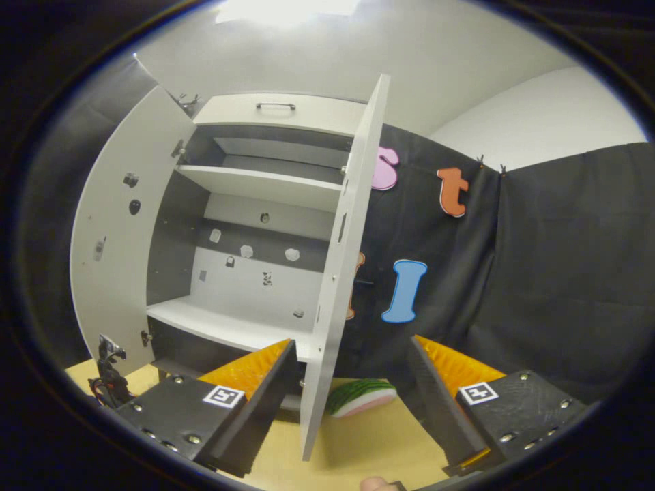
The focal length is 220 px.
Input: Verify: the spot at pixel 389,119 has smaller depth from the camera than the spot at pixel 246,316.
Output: no
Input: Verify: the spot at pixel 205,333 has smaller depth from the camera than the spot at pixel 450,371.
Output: no
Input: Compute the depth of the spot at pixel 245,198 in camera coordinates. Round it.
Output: ~69 cm
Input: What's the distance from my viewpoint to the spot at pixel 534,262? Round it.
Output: ~55 cm
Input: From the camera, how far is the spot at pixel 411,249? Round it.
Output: ~78 cm
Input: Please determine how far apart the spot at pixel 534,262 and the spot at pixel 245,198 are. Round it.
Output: ~110 cm
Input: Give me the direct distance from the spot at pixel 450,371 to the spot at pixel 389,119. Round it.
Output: ~225 cm
